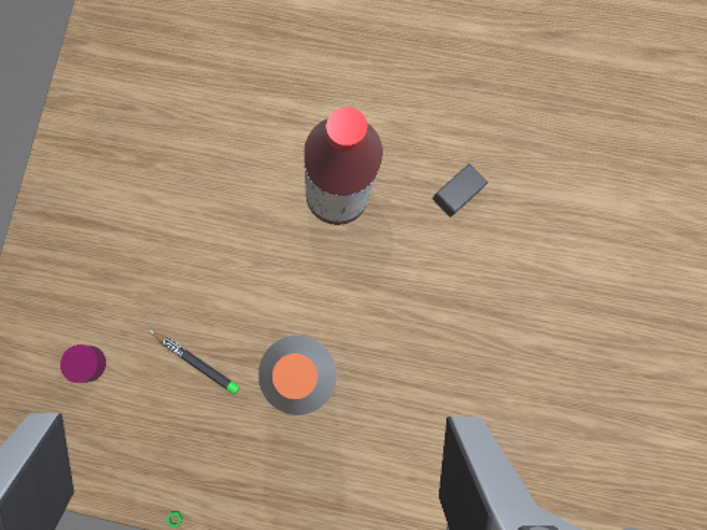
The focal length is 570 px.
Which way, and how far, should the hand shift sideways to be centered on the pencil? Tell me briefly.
85 mm left, roughly.
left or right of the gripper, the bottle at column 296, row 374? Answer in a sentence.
The answer is right.
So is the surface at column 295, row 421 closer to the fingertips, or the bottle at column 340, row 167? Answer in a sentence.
The bottle at column 340, row 167 is nearest.
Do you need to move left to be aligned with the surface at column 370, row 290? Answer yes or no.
No.
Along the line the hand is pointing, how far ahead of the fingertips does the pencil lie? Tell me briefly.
Around 383 mm to go.
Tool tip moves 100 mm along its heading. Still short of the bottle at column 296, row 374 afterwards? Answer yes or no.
Yes.
